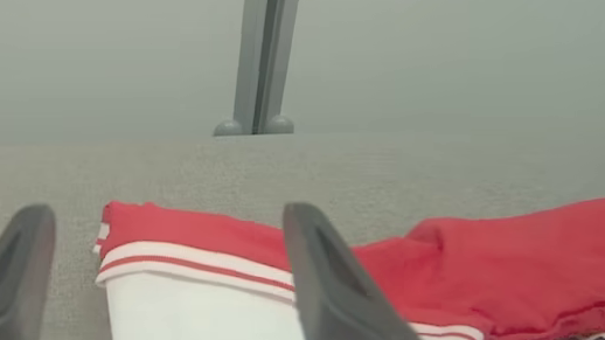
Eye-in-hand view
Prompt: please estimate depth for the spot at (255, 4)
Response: Roughly 28.5 inches.

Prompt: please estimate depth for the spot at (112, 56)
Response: Roughly 27.2 inches.

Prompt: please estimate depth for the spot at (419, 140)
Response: Roughly 19.5 inches.

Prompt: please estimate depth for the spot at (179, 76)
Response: Roughly 28.9 inches.

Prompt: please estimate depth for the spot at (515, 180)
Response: Roughly 17.3 inches.

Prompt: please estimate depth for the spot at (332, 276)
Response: Roughly 3.5 inches.

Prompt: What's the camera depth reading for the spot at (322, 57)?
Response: Roughly 31.5 inches.

